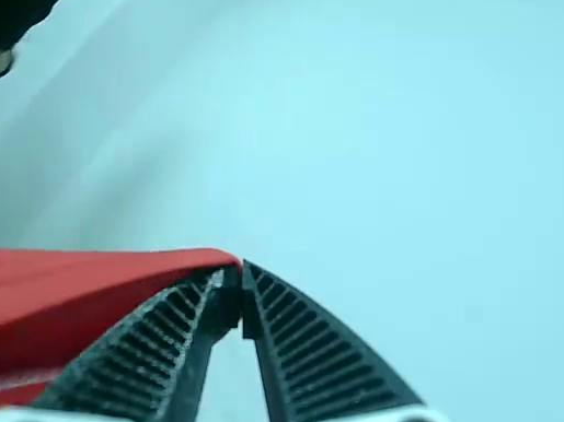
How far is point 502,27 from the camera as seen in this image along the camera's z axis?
0.589m

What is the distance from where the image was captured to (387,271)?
482mm

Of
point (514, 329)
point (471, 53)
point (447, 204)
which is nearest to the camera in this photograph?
point (514, 329)

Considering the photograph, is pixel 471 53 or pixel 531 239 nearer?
pixel 531 239

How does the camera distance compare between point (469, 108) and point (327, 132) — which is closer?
point (469, 108)

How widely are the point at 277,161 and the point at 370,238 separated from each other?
0.679 ft

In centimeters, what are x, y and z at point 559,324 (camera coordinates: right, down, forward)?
(20.4, 8.3, 37.8)

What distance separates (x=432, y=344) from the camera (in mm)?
418

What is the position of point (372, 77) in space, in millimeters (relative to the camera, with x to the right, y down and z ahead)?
(122, -180, 664)

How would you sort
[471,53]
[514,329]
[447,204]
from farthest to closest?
[471,53] → [447,204] → [514,329]

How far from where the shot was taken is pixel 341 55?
28.89 inches

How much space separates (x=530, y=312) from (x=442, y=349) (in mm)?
72

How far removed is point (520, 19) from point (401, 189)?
10.10 inches

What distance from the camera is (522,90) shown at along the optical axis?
1.702 feet

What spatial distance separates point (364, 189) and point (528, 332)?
0.226 meters

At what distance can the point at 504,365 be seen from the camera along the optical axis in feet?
1.250

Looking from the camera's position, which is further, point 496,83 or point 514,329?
point 496,83

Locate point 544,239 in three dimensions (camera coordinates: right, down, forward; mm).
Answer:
(216, 24, 419)

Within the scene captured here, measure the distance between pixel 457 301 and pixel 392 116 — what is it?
25.6cm

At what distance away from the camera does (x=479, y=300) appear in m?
0.418

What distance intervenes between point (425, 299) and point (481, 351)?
0.212 feet

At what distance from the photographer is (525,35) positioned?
562 millimetres

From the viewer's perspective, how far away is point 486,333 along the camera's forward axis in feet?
1.312
